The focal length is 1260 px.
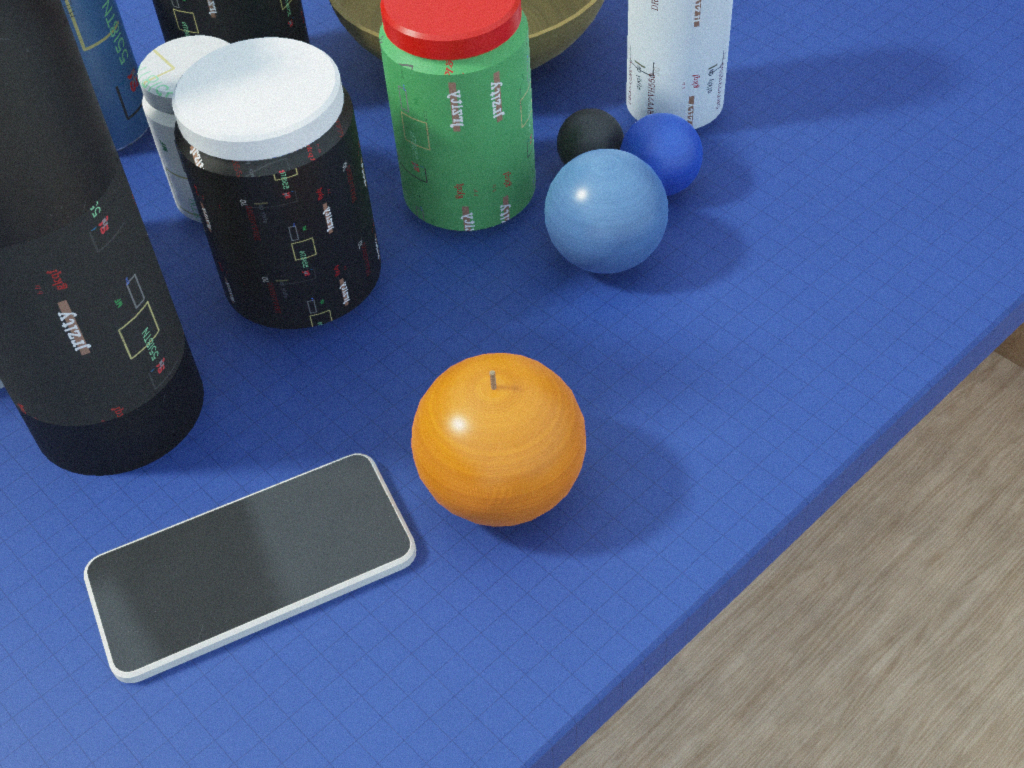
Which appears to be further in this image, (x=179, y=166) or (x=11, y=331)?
(x=179, y=166)

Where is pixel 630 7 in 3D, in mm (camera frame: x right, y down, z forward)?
(68, -217, 724)

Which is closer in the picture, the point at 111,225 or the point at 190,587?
the point at 111,225

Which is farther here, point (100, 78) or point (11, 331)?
point (100, 78)

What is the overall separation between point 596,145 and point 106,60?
0.962ft

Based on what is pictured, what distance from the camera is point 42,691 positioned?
21.59 inches

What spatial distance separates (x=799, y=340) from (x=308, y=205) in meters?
0.261

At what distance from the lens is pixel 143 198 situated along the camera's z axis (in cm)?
75.7

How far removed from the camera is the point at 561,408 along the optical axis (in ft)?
1.819

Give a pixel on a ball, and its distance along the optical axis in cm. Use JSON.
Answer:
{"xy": [606, 211], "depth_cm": 64.6}

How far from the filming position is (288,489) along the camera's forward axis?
1.973ft

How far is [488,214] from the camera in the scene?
709 millimetres

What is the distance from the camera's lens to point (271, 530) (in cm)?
58.7

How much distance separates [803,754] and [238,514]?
1028mm

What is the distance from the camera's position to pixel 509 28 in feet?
2.087

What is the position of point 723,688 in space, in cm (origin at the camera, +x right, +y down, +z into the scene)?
(25.2, 36.2, 149.5)

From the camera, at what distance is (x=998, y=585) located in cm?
156.5

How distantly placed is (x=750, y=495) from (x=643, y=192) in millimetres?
168
